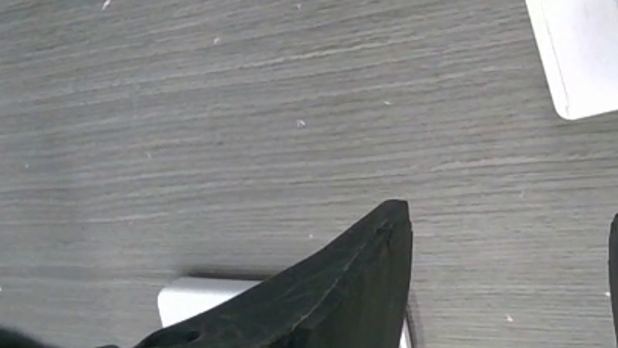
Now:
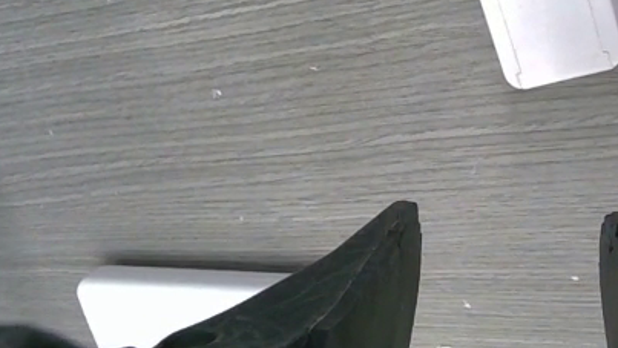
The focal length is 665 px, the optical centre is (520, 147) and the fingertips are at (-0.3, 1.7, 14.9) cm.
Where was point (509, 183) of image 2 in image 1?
[553, 206]
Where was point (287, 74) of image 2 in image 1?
[363, 107]
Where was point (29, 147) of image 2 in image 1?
[128, 169]
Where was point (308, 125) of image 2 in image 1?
[379, 152]
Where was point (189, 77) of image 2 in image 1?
[277, 109]
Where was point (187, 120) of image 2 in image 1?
[272, 146]
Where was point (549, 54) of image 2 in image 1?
[593, 90]
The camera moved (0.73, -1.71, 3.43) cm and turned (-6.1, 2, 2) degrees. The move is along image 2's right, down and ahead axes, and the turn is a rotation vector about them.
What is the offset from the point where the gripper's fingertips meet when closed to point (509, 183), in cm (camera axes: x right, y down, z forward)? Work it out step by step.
Same point in image 1: (553, 206)
Lens distortion: small
Without the rotation = (553, 206) rotated by (6.1, -2, -2) degrees = (530, 134)
Disparity in y = 134 - 183 = -49 px
Pixels from centre = 134 - 147 = -13 px
Depth = (focal length · move down - pixels from centre · move ahead) / disparity = (665 · (-1.71) - (-13) · 3.43) / (-49) = (-1137.15 - (-44.59)) / (-49) = -1092.56 / (-49) = 22.3 cm
Right of the camera = (x - centre x) · depth / focal length = (509 - 520) · 22.3 / 665 = -0.4 cm
Down from the camera = (y - centre y) · depth / focal length = (183 - 147) · 22.3 / 665 = 1.2 cm
Offset = (right, down, depth) - fingertips = (-0.4, 1.2, 22.3) - (-0.3, 1.7, 14.9) = (-0.1, -0.5, 7.4) cm
Between the fingers? no
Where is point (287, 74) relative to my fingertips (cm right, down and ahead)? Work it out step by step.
Same point in image 1: (363, 107)
Lens distortion: small
Without the rotation = (363, 107) rotated by (6.1, -2, -2) degrees = (334, 41)
Disparity in x = 334 - 287 = 47 px
Pixels from centre = 334 - 520 = -186 px
Depth = (focal length · move right - pixels from centre · move ahead) / disparity = (665 · 0.73 - (-186) · 3.43) / 47 = (485.45 - (-637.98)) / 47 = 1123.43 / 47 = 23.9 cm
Right of the camera = (x - centre x) · depth / focal length = (287 - 520) · 23.9 / 665 = -8.4 cm
Down from the camera = (y - centre y) · depth / focal length = (74 - 147) · 23.9 / 665 = -2.6 cm
Offset = (right, down, depth) - fingertips = (-8.4, -2.6, 23.9) - (-0.3, 1.7, 14.9) = (-8.1, -4.3, 9.0) cm
Between the fingers? no
